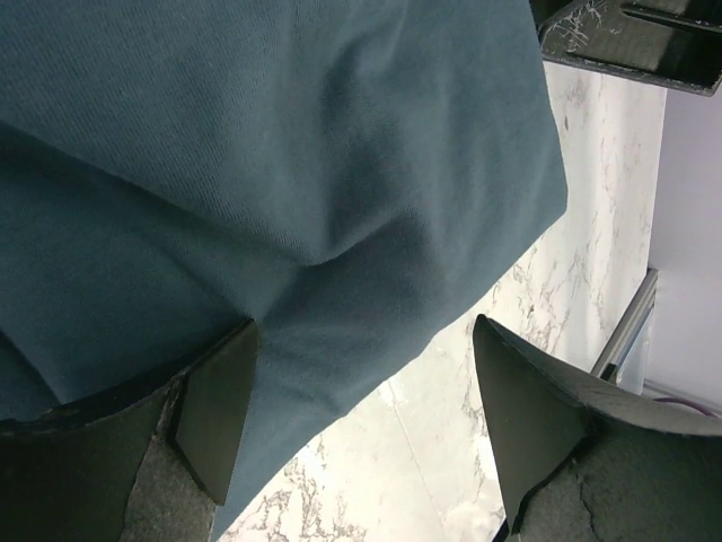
- Which lies at a shorter distance from the camera: the point at (166, 273) or the point at (653, 98)?
- the point at (166, 273)
- Which lies at a shorter distance from the camera: the point at (15, 323) or the point at (401, 351)?
- the point at (15, 323)
- Which lies at a shorter distance from the camera: the point at (102, 165) or the point at (352, 466)?
- the point at (102, 165)
- Estimate depth: the point at (650, 183).
- 56.3 cm
